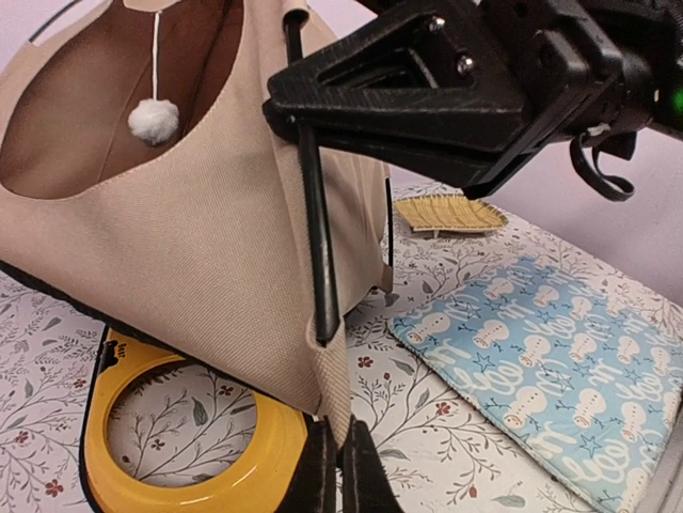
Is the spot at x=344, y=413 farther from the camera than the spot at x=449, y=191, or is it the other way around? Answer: The spot at x=449, y=191
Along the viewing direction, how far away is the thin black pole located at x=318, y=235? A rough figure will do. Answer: 88 mm
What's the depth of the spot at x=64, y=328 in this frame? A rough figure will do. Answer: 370 mm
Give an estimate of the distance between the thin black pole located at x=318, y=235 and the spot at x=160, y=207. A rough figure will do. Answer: 63 mm
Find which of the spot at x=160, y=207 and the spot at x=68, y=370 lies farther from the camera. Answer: The spot at x=68, y=370
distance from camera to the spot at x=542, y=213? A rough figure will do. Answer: 736 mm
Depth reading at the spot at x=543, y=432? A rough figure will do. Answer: 266 mm
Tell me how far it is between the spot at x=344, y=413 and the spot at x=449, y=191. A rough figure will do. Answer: 845 mm
